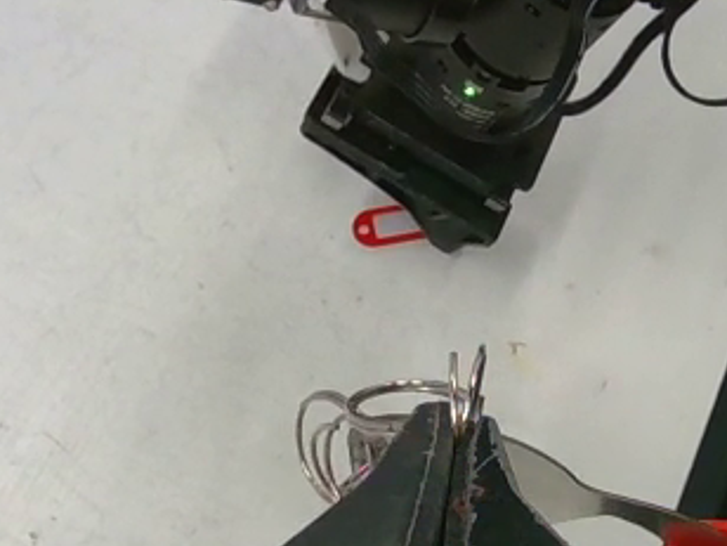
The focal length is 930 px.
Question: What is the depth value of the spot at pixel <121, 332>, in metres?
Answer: Estimated at 0.49m.

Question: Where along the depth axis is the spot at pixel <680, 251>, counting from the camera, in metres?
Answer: About 0.50m from the camera.

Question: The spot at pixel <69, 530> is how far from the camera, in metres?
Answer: I'd say 0.45m.

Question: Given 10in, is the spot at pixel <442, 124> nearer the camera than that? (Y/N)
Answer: N

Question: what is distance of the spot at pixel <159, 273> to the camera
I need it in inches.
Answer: It's about 20in away.

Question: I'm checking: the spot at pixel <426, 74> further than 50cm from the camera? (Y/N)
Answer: N

